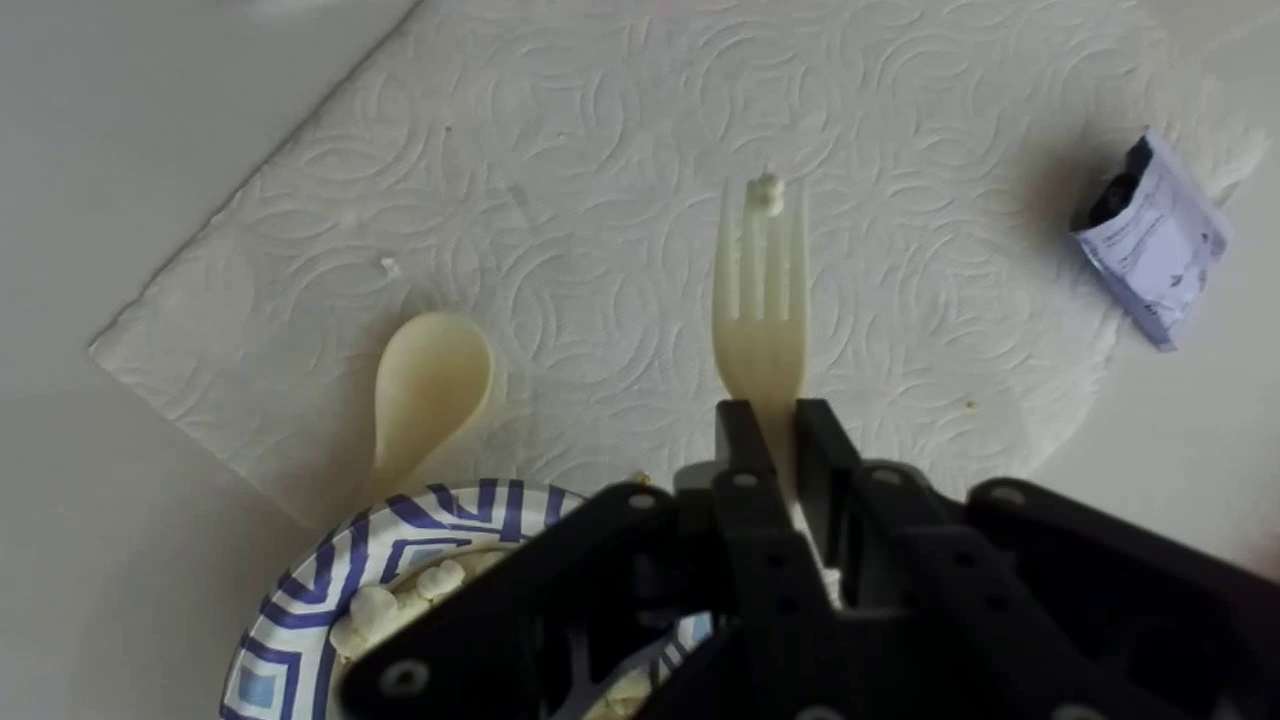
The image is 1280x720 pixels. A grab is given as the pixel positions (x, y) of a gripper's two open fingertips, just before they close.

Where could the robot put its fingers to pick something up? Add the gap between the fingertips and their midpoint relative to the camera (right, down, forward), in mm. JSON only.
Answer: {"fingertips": [[1089, 306], [1178, 140]], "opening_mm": 77, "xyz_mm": [190, -55, 285]}

